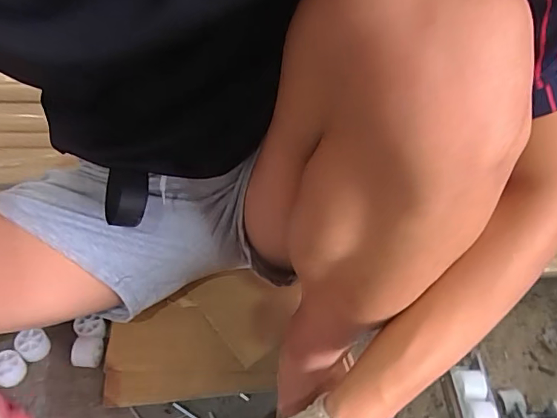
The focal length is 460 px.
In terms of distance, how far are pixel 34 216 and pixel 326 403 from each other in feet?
1.173

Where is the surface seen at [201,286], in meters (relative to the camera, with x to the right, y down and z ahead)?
(-0.101, 0.103, 0.610)

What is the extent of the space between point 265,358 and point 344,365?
0.123 meters

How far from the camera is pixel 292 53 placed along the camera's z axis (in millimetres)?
263

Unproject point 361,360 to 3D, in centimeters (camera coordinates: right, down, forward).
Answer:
(6.3, 11.6, 35.3)

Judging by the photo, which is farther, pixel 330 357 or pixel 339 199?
pixel 330 357

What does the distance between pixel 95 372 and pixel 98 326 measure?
5.4cm

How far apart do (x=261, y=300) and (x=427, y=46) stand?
45.5 cm

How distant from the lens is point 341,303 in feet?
1.173

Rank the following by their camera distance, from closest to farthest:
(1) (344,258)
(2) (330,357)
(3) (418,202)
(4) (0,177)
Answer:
(3) (418,202) < (1) (344,258) < (2) (330,357) < (4) (0,177)

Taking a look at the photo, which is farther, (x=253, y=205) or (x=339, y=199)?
(x=253, y=205)

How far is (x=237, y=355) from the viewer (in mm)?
562

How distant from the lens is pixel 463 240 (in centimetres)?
27.8

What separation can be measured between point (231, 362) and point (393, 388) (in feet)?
0.907

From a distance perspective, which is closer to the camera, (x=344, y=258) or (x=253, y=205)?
(x=344, y=258)

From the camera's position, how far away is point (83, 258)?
497 mm

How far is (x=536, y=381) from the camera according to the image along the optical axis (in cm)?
58.1

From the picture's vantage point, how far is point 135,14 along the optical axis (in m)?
0.245

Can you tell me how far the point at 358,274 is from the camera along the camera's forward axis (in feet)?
1.029

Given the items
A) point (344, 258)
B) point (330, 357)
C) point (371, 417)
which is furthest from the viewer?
point (330, 357)

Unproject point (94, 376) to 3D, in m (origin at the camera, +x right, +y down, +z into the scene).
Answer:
(-0.223, 0.203, 0.559)

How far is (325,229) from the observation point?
0.967ft

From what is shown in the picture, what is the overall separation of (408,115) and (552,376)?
53.8 centimetres
